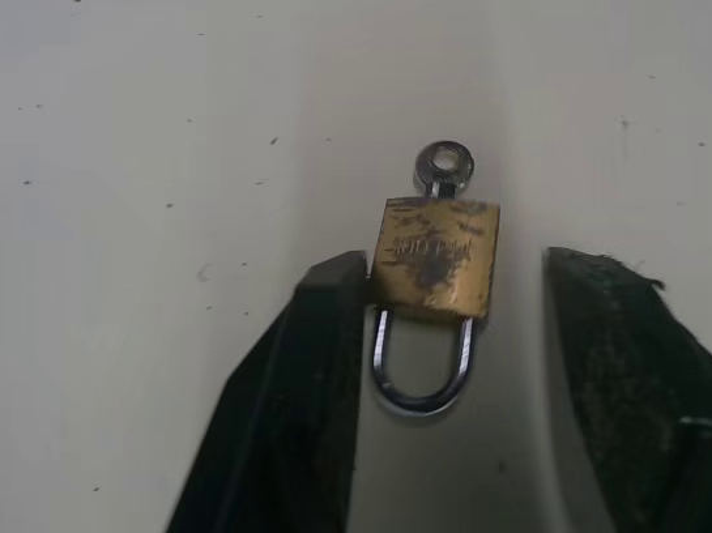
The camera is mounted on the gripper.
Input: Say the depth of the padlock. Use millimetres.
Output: Approximately 96 mm.
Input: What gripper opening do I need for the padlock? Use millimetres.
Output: Close to 23 mm.
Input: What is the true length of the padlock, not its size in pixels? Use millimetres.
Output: Somewhere around 57 mm.
